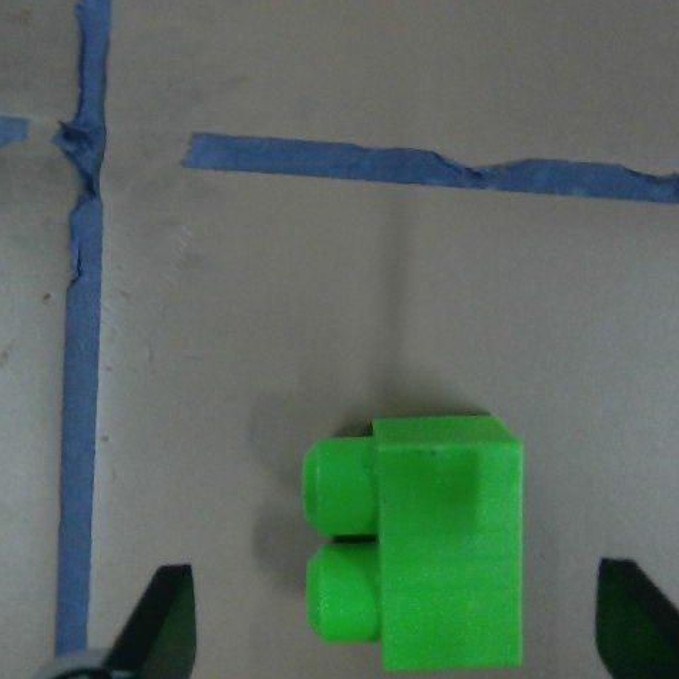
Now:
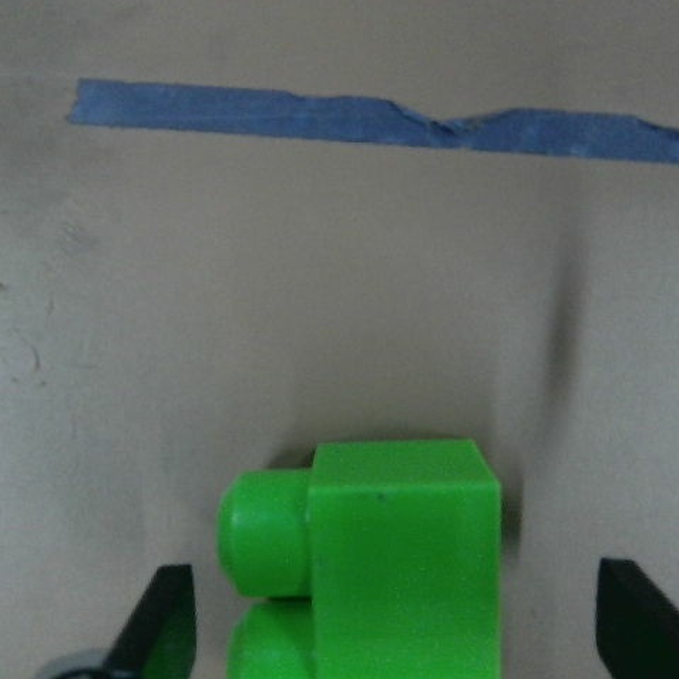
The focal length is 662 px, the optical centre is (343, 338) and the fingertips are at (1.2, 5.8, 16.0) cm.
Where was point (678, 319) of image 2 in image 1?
[655, 322]
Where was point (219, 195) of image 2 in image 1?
[300, 224]
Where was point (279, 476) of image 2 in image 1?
[349, 440]
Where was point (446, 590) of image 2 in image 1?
[481, 530]
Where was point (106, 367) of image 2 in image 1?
[205, 358]
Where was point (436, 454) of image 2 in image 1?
[471, 424]
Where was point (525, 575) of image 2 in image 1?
[537, 525]
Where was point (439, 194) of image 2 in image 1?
[470, 224]
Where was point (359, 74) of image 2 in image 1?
[410, 132]
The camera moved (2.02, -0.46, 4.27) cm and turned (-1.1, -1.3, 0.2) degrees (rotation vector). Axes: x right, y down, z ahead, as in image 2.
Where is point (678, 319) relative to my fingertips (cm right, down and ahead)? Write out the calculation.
Match in image 1: (655, 322)
Lens distortion: small
Without the rotation = (655, 322) rotated by (1.1, 1.3, -0.2) degrees = (674, 308)
Disparity in y = 308 - 319 = -11 px
Pixels from centre = 308 - 338 = -30 px
Depth = (focal length * move down - pixels from centre * move ahead) / disparity = (662 * (-0.46) - (-30) * 4.27) / (-11) = (-304.52 - (-128.1)) / (-11) = -176.42 / (-11) = 16.0 cm
Right of the camera = (x - centre x) * depth / focal length = (678 - 343) * 16.0 / 662 = 8.1 cm
Down from the camera = (y - centre y) * depth / focal length = (319 - 338) * 16.0 / 662 = -0.5 cm
From the fingertips = (right, down, depth) - fingertips = (8.1, -0.5, 16.0) - (1.2, 5.8, 16.0) = (6.9, -6.3, 0.0) cm
Between the fingers? no
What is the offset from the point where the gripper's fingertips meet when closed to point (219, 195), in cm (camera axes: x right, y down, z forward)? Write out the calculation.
Match in image 1: (300, 224)
Lens distortion: small
Without the rotation = (300, 224) rotated by (1.1, 1.3, -0.2) degrees = (315, 211)
Disparity in x = 315 - 219 = 96 px
Pixels from centre = 315 - 343 = -28 px
Depth = (focal length * move right - pixels from centre * move ahead) / disparity = (662 * 2.02 - (-28) * 4.27) / 96 = (1337.24 - (-119.56)) / 96 = 1456.8 / 96 = 15.2 cm
Right of the camera = (x - centre x) * depth / focal length = (219 - 343) * 15.2 / 662 = -2.8 cm
Down from the camera = (y - centre y) * depth / focal length = (195 - 338) * 15.2 / 662 = -3.3 cm
From the fingertips = (right, down, depth) - fingertips = (-2.8, -3.3, 15.2) - (1.2, 5.8, 16.0) = (-4.0, -9.1, -0.8) cm
Between the fingers? no
